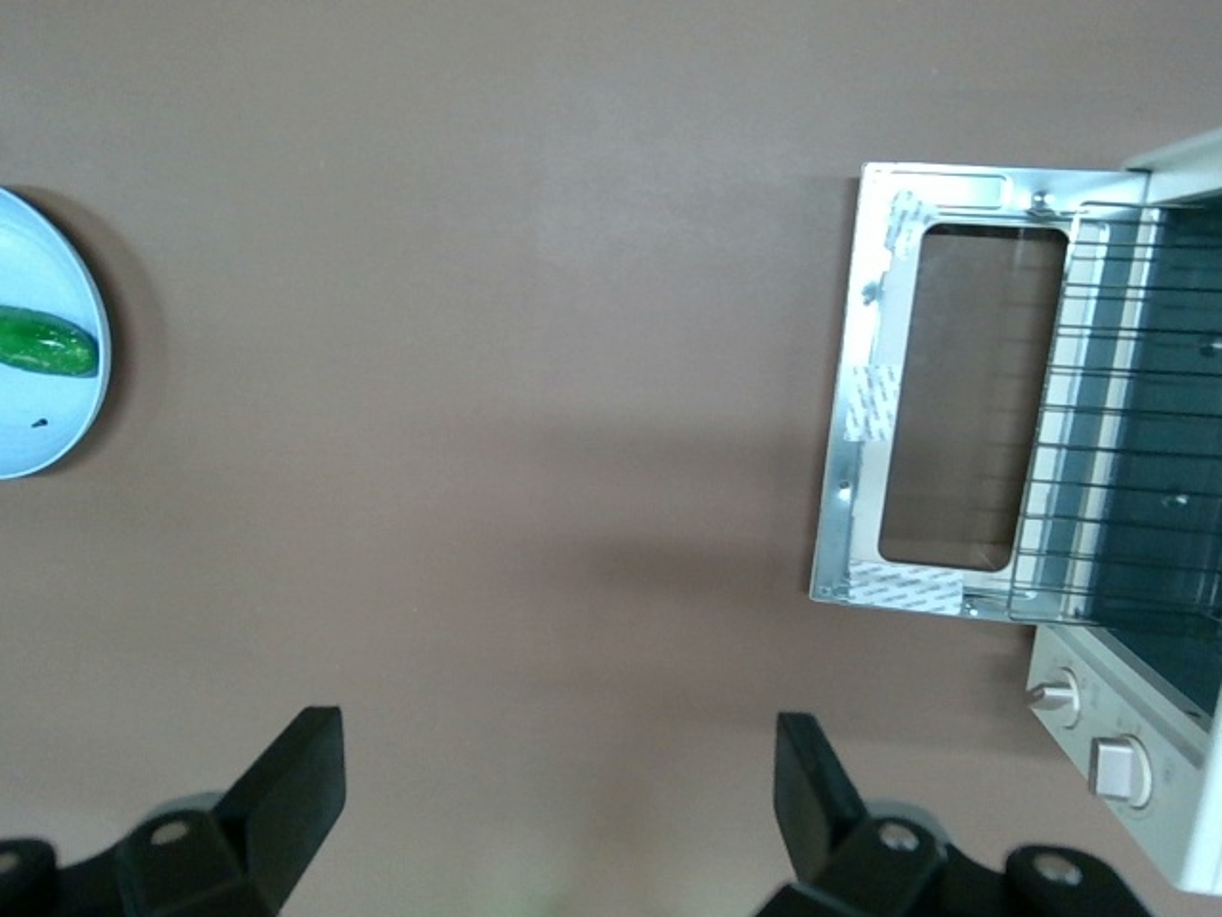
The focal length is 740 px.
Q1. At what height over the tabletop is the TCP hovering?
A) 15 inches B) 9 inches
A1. A)

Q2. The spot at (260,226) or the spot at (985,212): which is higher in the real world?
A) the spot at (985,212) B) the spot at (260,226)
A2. A)

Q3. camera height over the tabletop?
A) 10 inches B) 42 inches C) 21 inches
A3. C)

